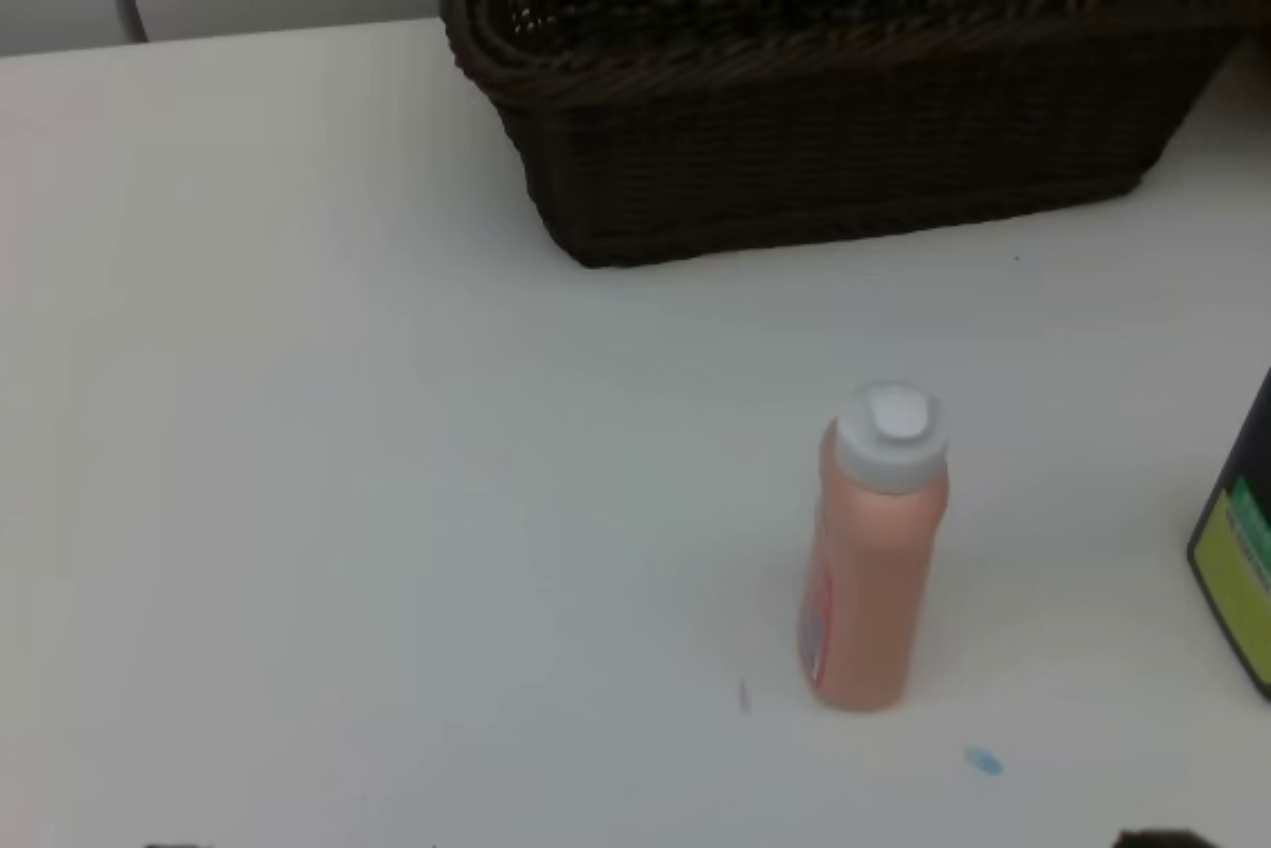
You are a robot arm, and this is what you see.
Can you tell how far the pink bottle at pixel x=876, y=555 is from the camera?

35.8cm.

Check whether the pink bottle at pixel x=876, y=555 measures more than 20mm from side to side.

Yes.

